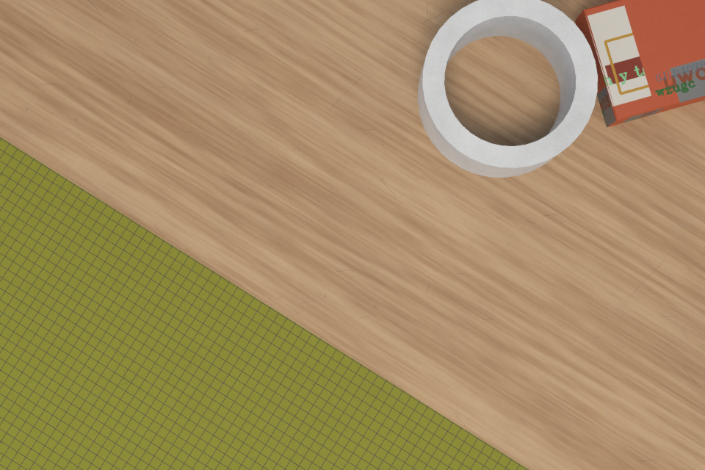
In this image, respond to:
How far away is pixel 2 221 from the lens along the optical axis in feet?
4.56

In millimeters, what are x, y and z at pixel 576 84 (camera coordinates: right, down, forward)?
(129, -87, 652)

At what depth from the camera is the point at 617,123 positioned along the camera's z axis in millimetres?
694

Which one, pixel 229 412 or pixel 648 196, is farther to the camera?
pixel 229 412

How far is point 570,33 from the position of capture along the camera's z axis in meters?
0.65

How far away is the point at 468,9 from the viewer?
654 millimetres

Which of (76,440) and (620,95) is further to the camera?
(76,440)

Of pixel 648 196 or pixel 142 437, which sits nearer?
pixel 648 196

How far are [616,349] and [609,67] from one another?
17.0cm

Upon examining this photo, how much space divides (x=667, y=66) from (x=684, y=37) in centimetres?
2.1

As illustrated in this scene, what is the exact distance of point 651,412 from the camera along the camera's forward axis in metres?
0.69

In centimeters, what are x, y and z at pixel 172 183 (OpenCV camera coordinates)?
(-11.1, -3.2, 69.5)

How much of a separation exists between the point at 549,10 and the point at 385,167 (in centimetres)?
13.5

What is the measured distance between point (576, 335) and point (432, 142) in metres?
0.15

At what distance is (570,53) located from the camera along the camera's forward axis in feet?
2.14

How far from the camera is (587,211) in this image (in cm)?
69.5

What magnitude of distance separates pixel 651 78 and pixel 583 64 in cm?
4.9

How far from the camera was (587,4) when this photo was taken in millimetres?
703

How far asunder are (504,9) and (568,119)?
0.241 ft

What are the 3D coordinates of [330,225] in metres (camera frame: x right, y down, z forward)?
(-0.013, -0.006, 0.694)

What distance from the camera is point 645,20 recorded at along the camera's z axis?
2.212ft
